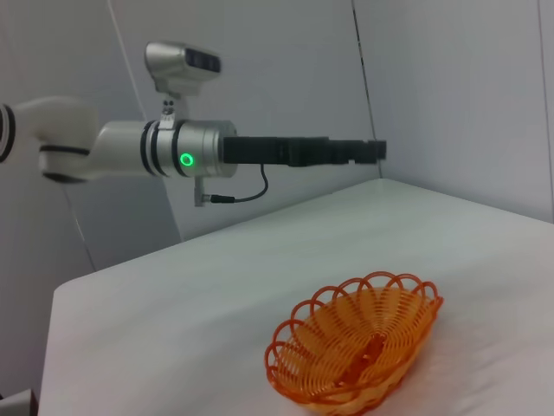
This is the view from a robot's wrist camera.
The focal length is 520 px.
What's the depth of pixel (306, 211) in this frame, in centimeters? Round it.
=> Estimated at 91 centimeters.
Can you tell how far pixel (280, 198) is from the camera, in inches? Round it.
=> The depth is 38 inches.
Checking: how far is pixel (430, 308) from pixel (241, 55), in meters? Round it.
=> Roughly 0.58 meters.
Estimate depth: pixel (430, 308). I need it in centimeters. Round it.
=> Its depth is about 45 centimeters.
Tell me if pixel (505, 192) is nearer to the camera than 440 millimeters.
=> no
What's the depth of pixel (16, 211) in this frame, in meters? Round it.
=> Roughly 1.10 meters.
